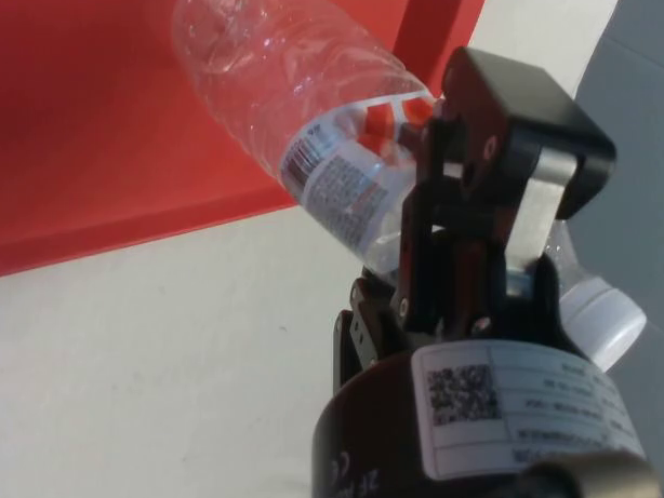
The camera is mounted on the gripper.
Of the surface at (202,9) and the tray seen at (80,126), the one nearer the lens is the surface at (202,9).
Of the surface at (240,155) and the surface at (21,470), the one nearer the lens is the surface at (240,155).
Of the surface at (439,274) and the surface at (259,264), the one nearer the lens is the surface at (439,274).
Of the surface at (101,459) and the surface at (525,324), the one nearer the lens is the surface at (525,324).
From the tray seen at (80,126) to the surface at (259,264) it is 18.4 cm.
